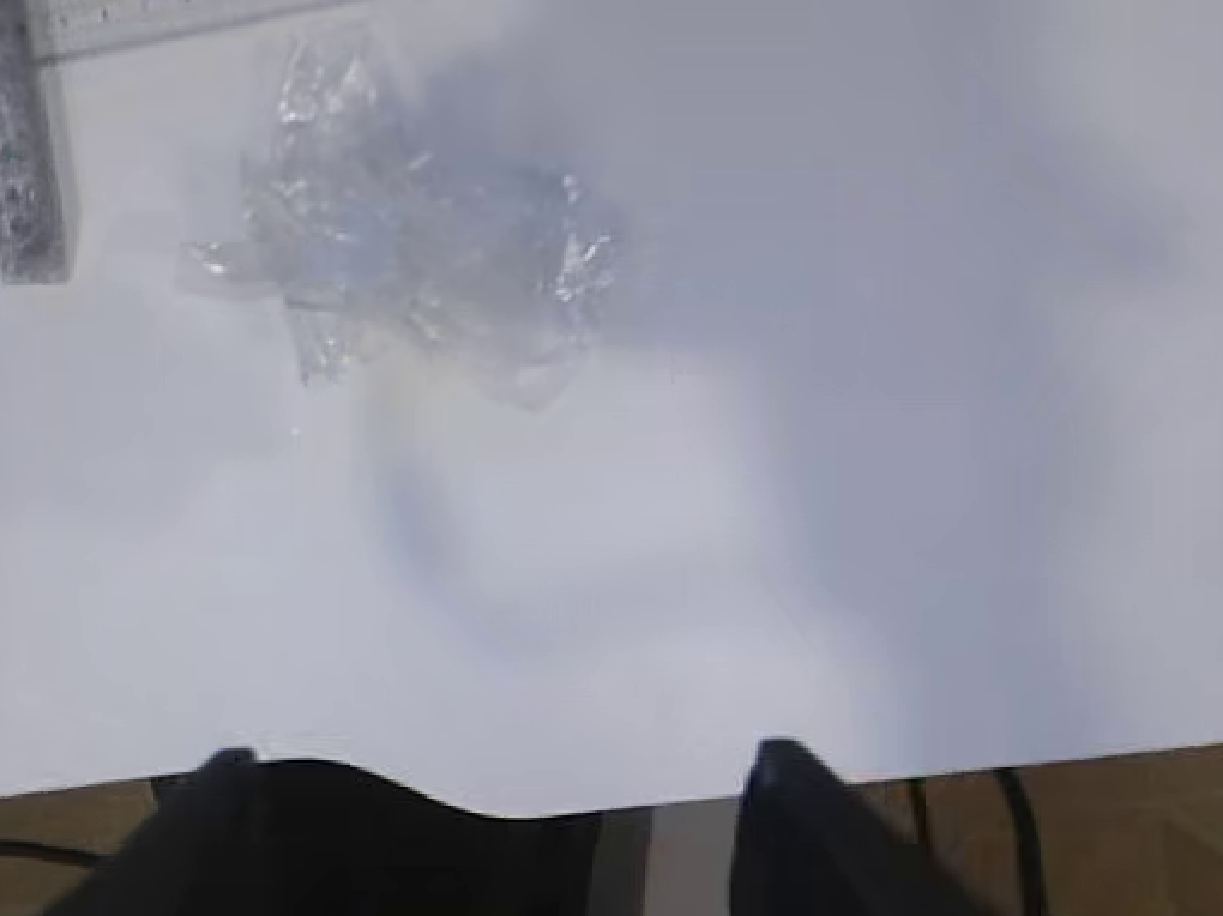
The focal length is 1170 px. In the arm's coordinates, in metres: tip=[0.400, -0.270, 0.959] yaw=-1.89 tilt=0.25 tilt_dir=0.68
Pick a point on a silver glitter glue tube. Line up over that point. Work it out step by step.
Silver glitter glue tube: at (10, 209)
Where the gripper would land: (634, 436)
Offset right in the picture ≈ -0.152 m
Offset up in the picture ≈ 0.051 m
Picture right, in the arm's axes = (cos(yaw), sin(yaw)) = (cos(-1.89), sin(-1.89)) = (-0.314, -0.949)
Picture up, in the arm's axes = (-sin(yaw), cos(yaw)) = (0.949, -0.314)
Move = offset right · picture right + offset up · picture up = -0.152 · (-0.314, -0.949) + 0.051 · (0.949, -0.314) = (0.096, 0.128) m
Goal = tip + move = (0.400, -0.270) + (0.096, 0.128) = (0.496, -0.142) m
Length of the move = √(0.096² + 0.128²) = 0.160 m
Lined up to begin with (within 0.02 m)? 0.160 ≥ 0.02, so no
